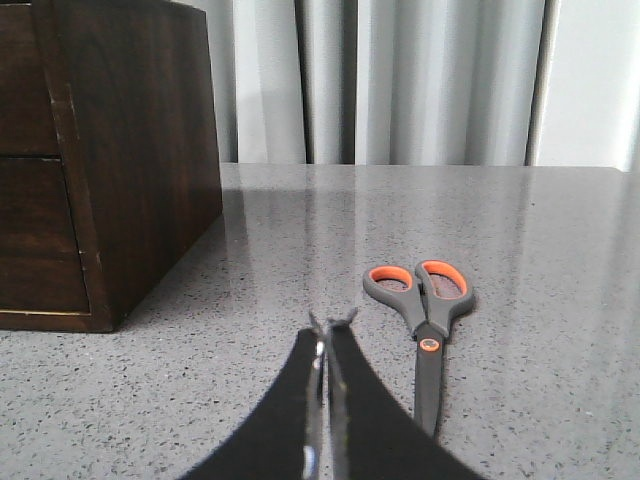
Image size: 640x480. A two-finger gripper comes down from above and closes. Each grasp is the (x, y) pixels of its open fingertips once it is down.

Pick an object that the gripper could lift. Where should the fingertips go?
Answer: [[389, 331], [480, 324]]

